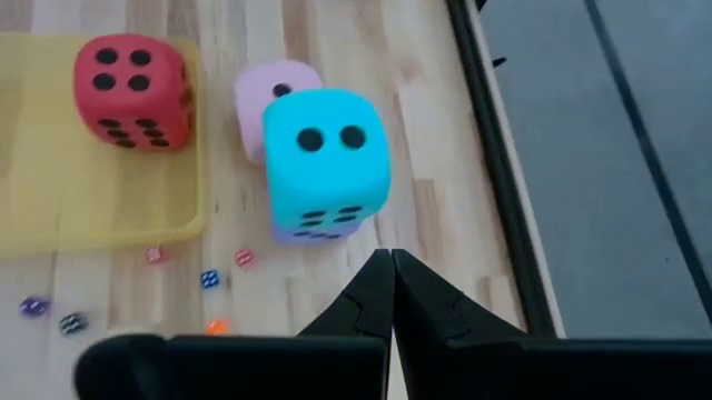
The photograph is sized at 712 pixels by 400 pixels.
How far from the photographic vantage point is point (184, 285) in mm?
333

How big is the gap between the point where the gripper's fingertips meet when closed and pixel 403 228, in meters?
0.286

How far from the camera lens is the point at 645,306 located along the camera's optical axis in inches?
55.78

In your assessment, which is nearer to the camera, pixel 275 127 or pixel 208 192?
pixel 275 127

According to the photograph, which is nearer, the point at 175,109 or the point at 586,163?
the point at 175,109

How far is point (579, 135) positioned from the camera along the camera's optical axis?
1585 mm

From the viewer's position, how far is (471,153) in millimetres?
436

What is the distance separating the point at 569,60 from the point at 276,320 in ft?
6.198

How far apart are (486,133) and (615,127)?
5.253 ft

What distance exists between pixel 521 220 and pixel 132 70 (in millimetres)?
407

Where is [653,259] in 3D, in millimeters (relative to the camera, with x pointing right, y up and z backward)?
(1223, -244, -1483)

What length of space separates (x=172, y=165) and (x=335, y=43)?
0.780ft

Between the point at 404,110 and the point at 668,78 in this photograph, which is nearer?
the point at 404,110

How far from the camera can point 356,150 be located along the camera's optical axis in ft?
0.750

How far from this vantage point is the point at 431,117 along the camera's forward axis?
1.443 feet

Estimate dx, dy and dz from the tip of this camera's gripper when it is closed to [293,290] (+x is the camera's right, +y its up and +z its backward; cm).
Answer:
(-7.3, -6.9, -24.2)

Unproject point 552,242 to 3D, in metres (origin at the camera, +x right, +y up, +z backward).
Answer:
(0.763, -0.166, -1.413)

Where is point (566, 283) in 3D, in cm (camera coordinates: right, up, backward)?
(80.0, -32.0, -137.7)

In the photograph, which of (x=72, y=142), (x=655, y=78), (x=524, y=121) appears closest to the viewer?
(x=72, y=142)

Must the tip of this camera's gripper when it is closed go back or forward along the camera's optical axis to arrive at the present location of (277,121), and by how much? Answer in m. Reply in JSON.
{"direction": "forward", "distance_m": 0.115}

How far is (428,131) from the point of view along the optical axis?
17.07 inches

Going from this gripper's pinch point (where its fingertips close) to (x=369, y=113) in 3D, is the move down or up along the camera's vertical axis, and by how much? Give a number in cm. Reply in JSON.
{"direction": "up", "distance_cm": 7.6}

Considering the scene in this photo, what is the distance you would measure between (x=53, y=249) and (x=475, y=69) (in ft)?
1.606

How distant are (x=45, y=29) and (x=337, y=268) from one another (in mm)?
396

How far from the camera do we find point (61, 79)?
1.202 ft

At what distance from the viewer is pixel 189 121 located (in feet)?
1.149

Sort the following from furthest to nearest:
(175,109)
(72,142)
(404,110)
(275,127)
(404,110)
(72,142)
(175,109)
(275,127)
